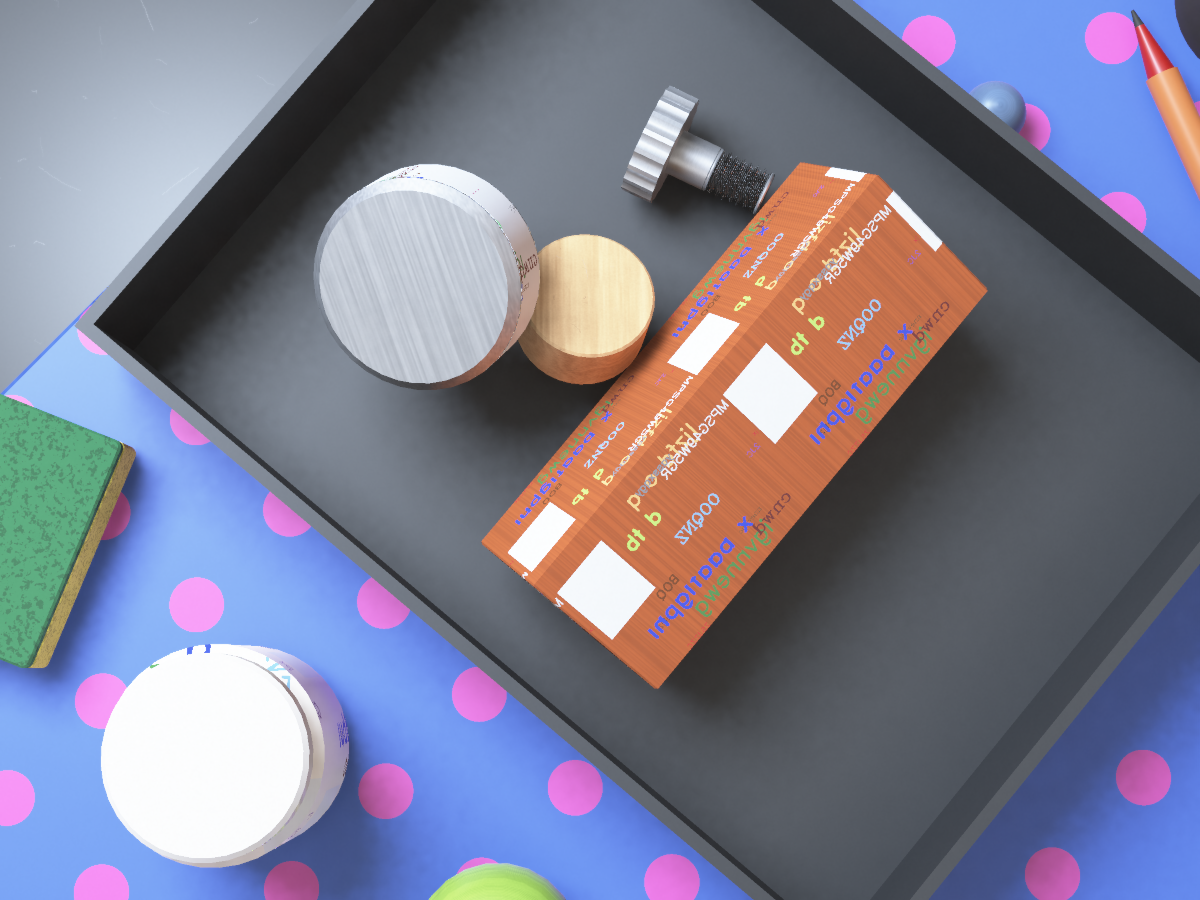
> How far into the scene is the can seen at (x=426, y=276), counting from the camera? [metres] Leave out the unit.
0.821
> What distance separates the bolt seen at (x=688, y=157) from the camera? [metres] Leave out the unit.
0.889
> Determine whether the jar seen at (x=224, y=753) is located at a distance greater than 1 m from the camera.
no
